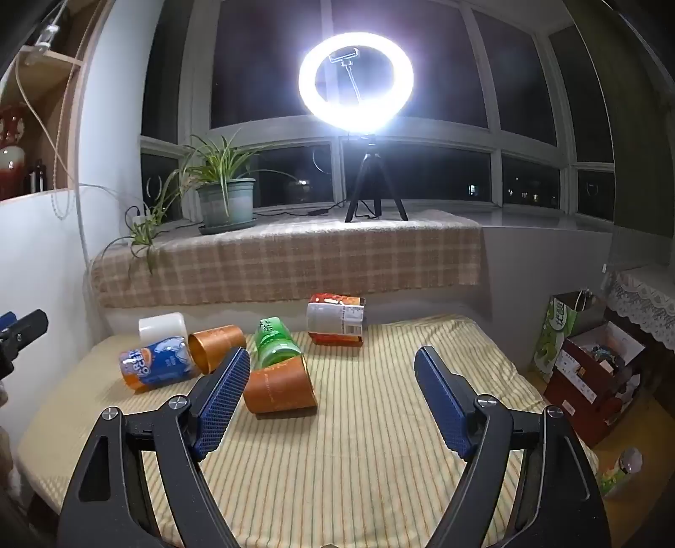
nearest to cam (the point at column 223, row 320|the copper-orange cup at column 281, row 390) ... the copper-orange cup at column 281, row 390
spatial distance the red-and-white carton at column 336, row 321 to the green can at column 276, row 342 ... 4 inches
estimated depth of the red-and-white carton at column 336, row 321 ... 16 inches
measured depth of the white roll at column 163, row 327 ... 16 inches
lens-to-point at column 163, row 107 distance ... 32 inches
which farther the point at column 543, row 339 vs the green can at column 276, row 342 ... the point at column 543, row 339
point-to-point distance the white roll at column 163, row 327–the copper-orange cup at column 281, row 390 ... 11 inches
